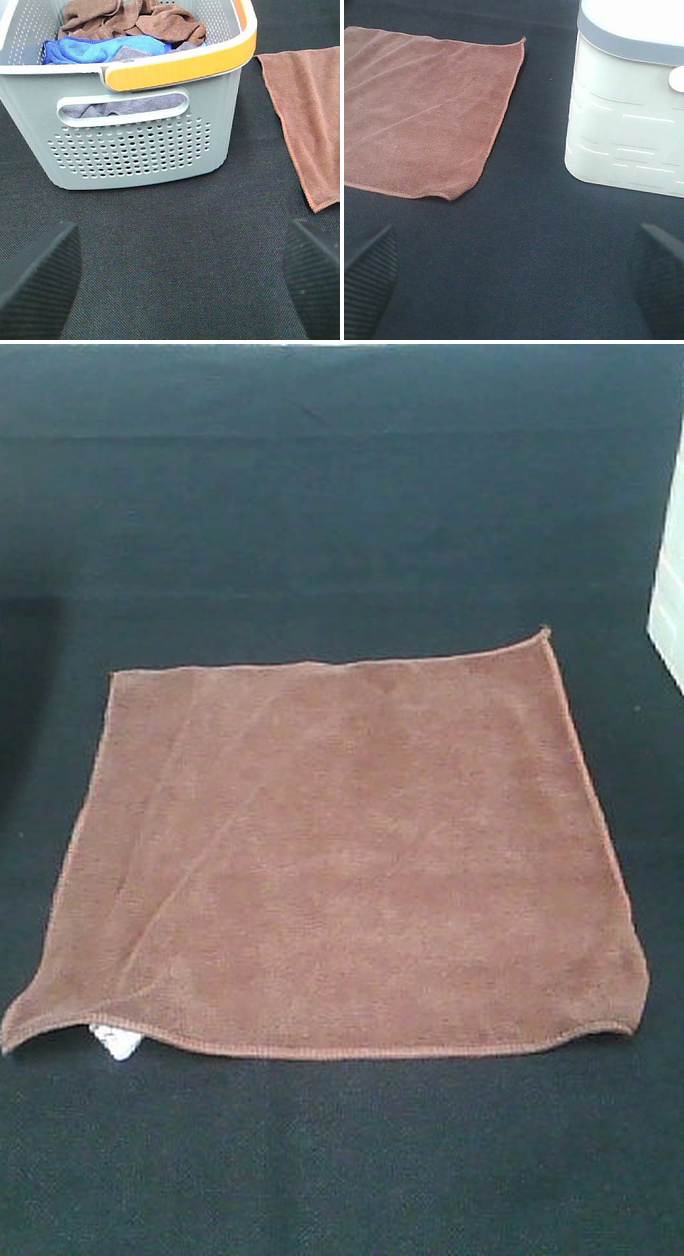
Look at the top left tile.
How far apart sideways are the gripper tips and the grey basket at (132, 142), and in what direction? Estimate: 1.9in to the left.
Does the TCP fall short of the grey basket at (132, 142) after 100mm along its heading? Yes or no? Yes.
